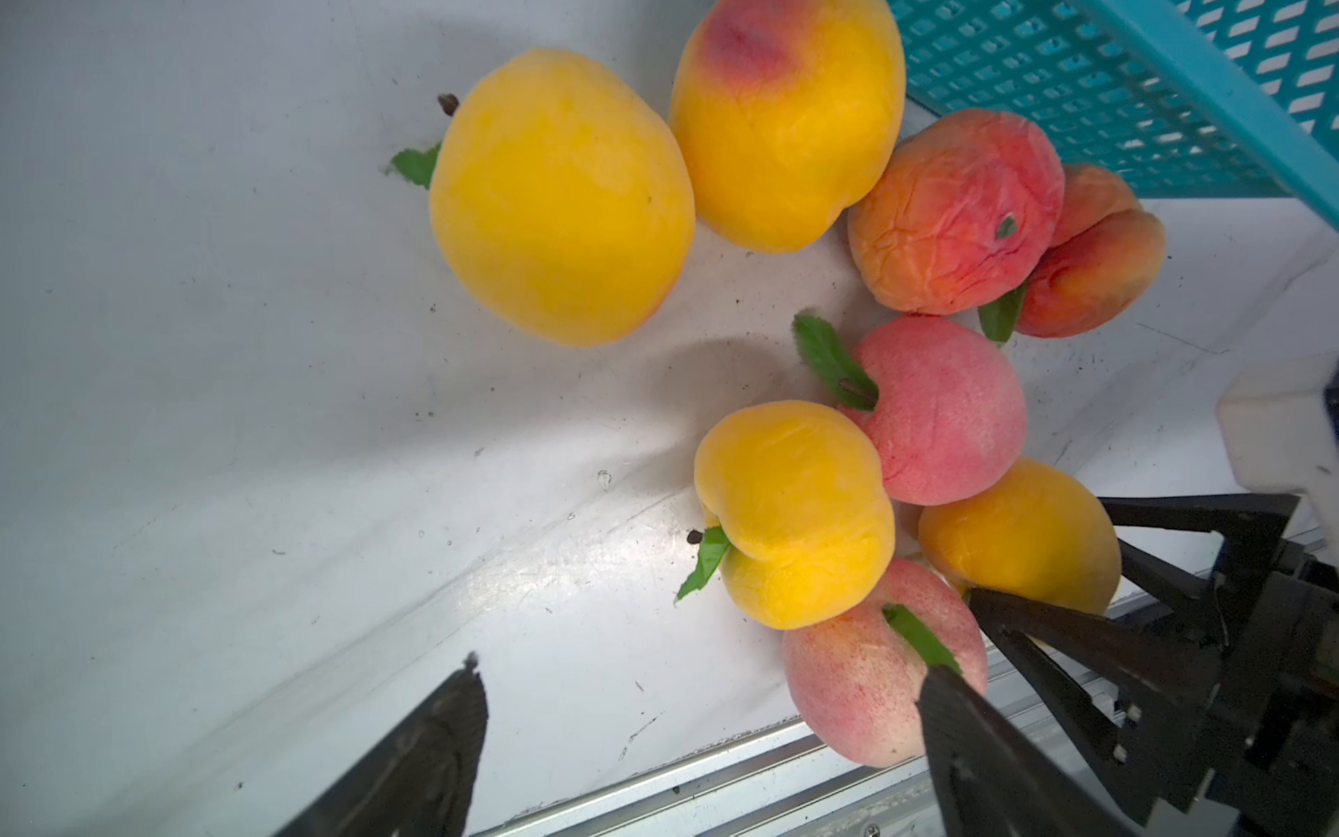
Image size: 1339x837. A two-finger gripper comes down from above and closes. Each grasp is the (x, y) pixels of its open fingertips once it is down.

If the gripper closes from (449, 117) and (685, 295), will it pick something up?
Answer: Yes

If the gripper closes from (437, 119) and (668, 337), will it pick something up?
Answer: Yes

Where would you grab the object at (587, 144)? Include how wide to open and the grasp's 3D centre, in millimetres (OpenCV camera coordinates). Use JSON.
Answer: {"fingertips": [[406, 160], [704, 276]], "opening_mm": 88, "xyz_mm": [-34, -54, 140]}

